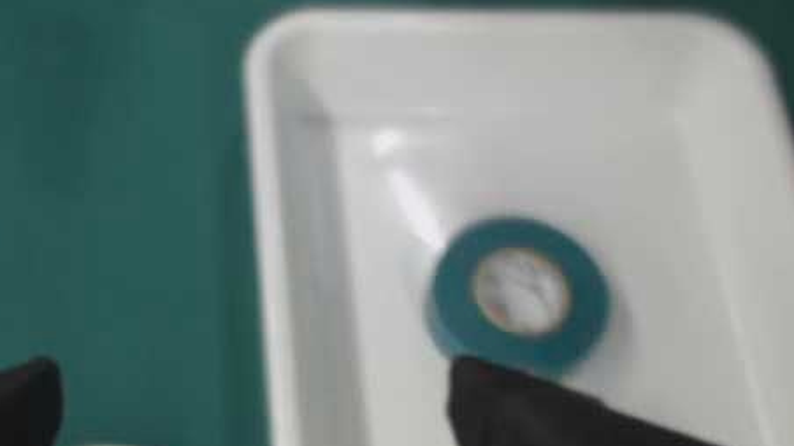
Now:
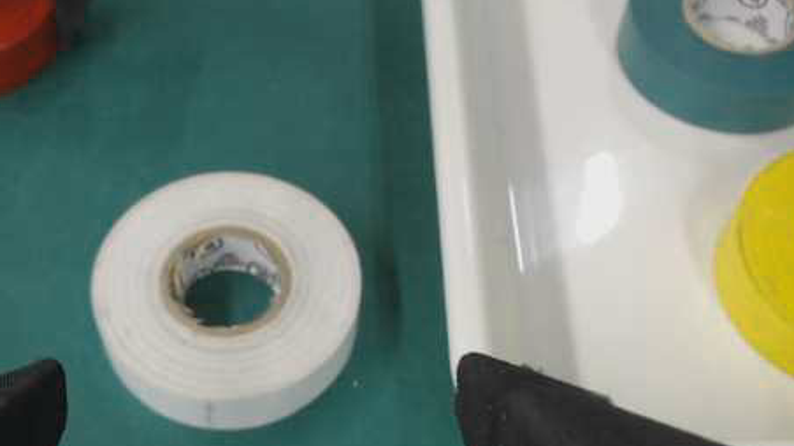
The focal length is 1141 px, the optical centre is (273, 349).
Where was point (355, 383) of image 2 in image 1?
out of view
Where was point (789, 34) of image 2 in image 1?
[557, 313]
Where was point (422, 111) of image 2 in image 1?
[266, 371]
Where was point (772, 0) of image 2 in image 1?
[544, 280]
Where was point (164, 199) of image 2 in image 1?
out of view
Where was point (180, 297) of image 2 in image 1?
out of view
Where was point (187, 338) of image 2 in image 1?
out of view
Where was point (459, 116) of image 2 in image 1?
[294, 417]
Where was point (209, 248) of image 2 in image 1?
out of view
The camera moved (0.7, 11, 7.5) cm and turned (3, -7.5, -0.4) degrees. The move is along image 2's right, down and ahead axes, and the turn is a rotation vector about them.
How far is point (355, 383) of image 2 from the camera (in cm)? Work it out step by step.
In image 1: out of view, so can't triangulate
Depth by eye ≈ 32.1 cm
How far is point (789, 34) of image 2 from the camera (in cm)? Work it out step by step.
In image 1: (557, 313)
Lens distortion: small
Without the rotation = (557, 313) rotated by (-3, 7.5, 0.4) degrees = (722, 375)
Parallax in y = 375 − 34 = 341 px
Pixels from centre = 375 − 349 = 26 px
Depth = (focal length × move down − pixels from centre × move ahead) / parallax = (1141 × 11 − 26 × 7.5) / 341 = (12551 − 195) / 341 = 12356 / 341 = 36.2 cm
